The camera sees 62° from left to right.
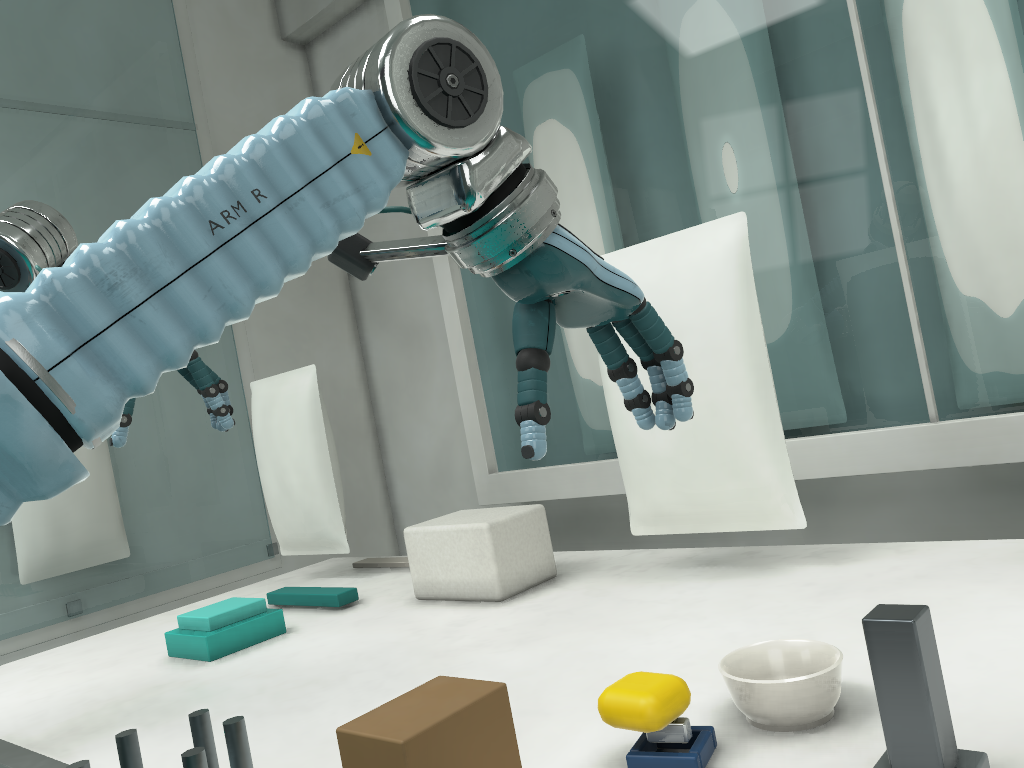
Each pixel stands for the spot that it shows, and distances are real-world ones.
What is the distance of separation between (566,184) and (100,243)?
1486 mm

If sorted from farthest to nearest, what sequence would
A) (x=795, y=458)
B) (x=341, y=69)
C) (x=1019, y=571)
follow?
(x=341, y=69) → (x=795, y=458) → (x=1019, y=571)

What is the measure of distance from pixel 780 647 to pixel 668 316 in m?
0.459

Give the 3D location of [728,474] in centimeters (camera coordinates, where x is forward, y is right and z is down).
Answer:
(100.6, 25.7, 10.7)

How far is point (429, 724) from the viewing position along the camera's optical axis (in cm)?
49.4

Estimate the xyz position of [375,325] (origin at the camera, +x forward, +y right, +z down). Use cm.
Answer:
(239.5, -38.5, -16.5)

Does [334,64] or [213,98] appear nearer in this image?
[213,98]

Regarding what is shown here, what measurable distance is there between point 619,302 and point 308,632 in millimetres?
894

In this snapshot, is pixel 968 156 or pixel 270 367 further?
pixel 270 367

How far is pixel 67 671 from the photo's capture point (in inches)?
48.52

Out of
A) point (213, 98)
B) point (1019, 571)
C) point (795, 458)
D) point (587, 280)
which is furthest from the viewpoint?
point (213, 98)

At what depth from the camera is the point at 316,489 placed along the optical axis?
149.0cm

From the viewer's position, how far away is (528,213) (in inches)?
16.36

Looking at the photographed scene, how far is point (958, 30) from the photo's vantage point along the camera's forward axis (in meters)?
1.242

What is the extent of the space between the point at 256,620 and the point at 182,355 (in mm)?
950

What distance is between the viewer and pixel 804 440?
1439 millimetres

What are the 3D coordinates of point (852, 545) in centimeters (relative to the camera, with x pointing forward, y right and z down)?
(109.7, 44.0, 20.9)

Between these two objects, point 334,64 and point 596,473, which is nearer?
point 596,473

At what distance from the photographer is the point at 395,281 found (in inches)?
91.32

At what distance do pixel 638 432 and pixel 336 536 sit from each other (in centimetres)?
66.9

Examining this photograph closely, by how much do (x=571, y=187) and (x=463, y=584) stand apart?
2.913ft

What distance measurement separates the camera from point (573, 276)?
0.439 meters

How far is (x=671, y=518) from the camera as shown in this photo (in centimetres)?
108.9
